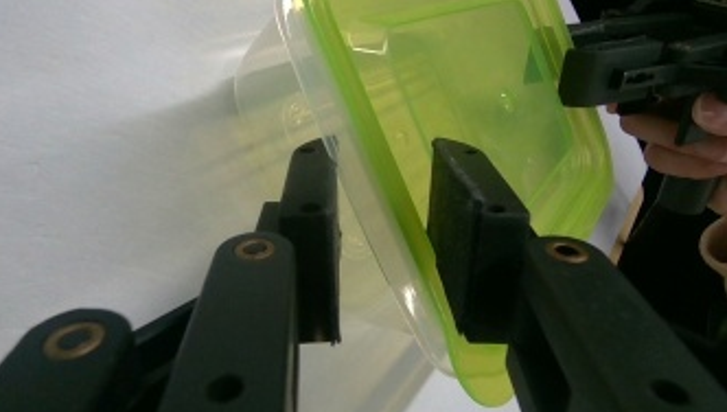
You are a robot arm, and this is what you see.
Tell me the distance from the camera to point (414, 371). Give it in inches.

Estimated at 6.2 inches.

Point (97, 95) — depth (inches)?

It's roughly 4.3 inches from the lens.

Say the depth of point (441, 321). Give it in inches.

3.8 inches or so.

What's the camera's distance to point (305, 55) (inches)?

Depth: 3.7 inches.

What's the straight distance from point (305, 55) over to point (441, 321) (inches)?

Best guess: 2.3 inches.

